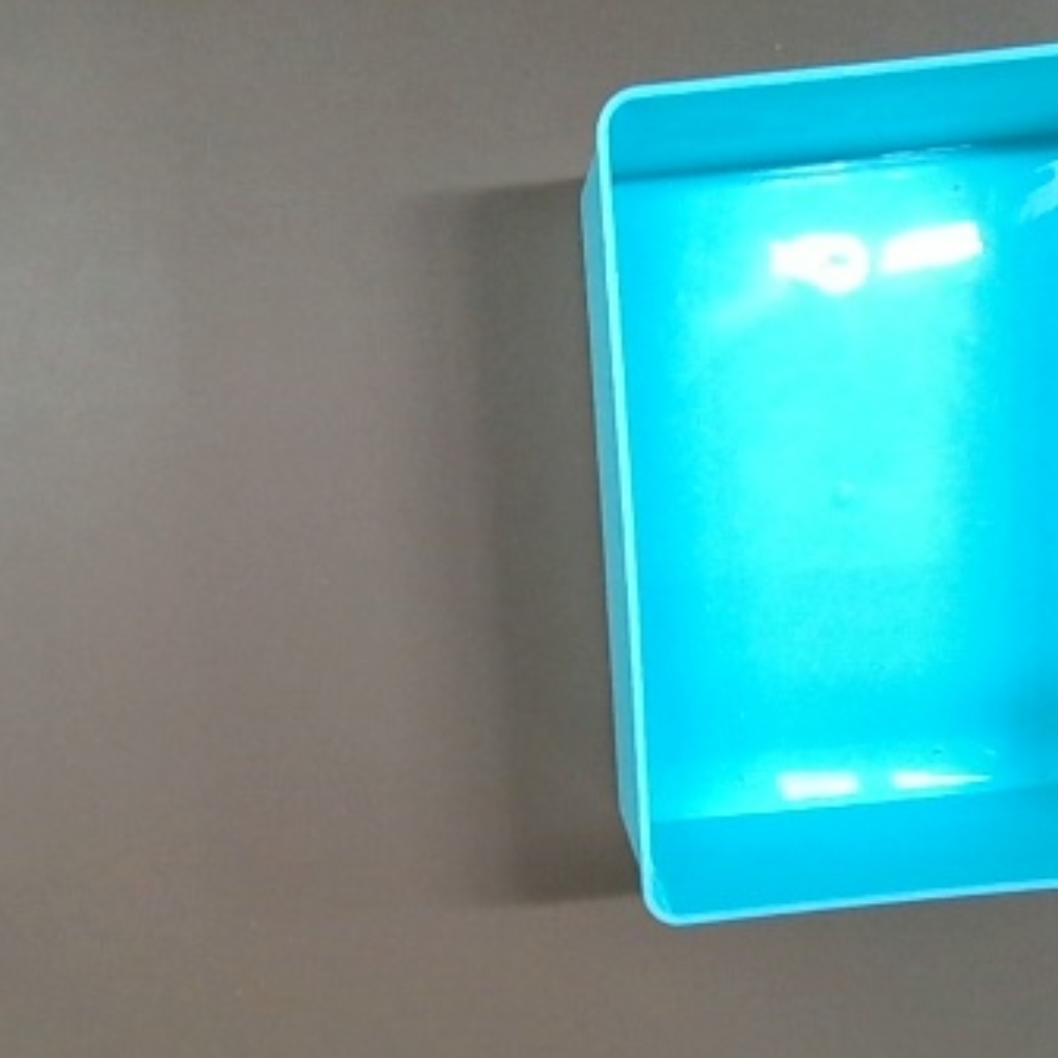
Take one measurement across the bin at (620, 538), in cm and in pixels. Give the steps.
Physical span ≈ 32.4 cm
Edges: (919, 62), (971, 896)
Apparent span = √((971 - 919)² + (896 - 62)²) = 836 px
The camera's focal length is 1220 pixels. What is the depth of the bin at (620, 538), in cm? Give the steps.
Depth = focal length · physical span / apparent span = 1220 · 32.4 / 836 = 47.3 cm
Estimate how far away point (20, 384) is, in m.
0.555
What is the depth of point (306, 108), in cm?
53.3
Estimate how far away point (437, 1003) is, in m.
0.605
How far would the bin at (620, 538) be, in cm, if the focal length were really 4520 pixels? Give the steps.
Depth = focal length · physical span / apparent span = 4520 · 32.4 / 836 = 175.2 cm
